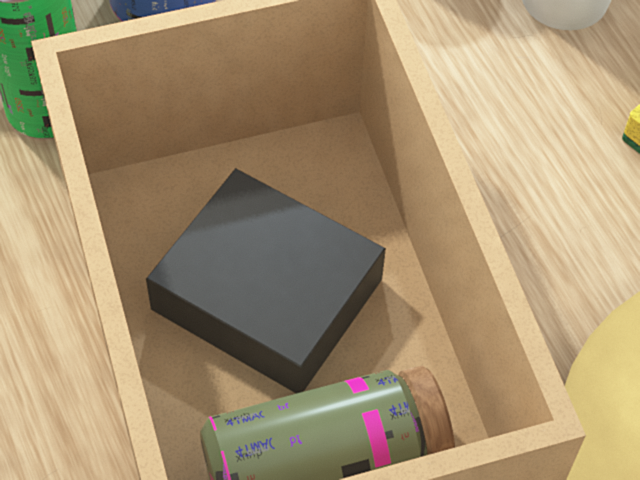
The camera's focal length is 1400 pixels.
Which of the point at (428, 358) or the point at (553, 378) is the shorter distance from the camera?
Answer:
the point at (553, 378)
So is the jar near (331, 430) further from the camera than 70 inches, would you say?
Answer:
no
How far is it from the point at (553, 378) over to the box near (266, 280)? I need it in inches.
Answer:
around 7.4 inches
